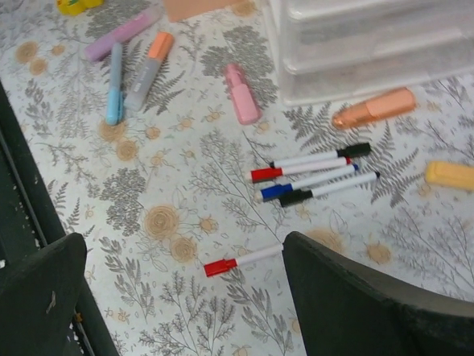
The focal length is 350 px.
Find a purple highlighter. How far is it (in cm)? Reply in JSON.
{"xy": [96, 51], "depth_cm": 48.1}
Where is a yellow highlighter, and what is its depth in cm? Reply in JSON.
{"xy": [451, 175], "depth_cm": 33.1}
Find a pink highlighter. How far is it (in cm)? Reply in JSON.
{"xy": [247, 112], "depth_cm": 40.4}
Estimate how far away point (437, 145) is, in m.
0.36
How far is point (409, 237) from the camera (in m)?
0.34
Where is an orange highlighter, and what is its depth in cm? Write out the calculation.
Position in the image: (162, 43)
Opposite edges: (130, 108), (168, 33)
Span in the image = √((168 − 130)² + (108 − 33)²) = 84 px
Real span ≈ 11.6 cm
Distance = focal length × real span ÷ span in the image = 350 × 11.6 ÷ 84 = 48.3 cm
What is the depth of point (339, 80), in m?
0.36
